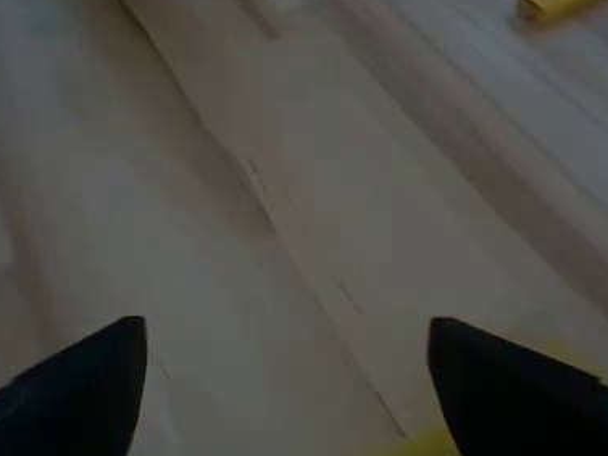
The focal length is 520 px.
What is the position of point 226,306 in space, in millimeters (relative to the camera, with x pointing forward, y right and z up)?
(271, -41, -42)

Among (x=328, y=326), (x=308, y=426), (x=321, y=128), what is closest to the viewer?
(x=308, y=426)

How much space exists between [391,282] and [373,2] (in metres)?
0.224

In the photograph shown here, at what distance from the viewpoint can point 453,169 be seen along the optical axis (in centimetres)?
31.7

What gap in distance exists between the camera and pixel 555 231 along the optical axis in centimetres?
29.7

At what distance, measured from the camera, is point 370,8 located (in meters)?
0.389

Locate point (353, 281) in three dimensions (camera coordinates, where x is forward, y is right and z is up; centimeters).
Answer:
(28.0, 2.5, -2.8)

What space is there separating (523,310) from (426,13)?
8.84 inches

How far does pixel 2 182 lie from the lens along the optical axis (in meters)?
0.311

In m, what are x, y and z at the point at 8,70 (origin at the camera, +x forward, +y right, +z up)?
(0.362, -0.217, 0.116)

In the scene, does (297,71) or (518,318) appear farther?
(297,71)

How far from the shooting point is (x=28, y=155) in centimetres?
32.2

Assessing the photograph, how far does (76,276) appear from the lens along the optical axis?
0.279 m

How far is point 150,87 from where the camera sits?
35.2 centimetres

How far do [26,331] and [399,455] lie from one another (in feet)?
0.650

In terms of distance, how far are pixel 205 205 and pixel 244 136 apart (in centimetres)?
5.5

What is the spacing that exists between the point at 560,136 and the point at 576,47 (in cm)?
7.9

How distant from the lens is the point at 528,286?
0.920 feet

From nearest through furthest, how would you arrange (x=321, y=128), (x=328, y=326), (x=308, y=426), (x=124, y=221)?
(x=308, y=426), (x=328, y=326), (x=124, y=221), (x=321, y=128)

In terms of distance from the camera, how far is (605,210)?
304 mm

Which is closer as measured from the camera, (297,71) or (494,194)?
(494,194)

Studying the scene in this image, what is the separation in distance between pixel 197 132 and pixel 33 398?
283 millimetres

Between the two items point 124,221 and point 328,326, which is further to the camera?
point 124,221
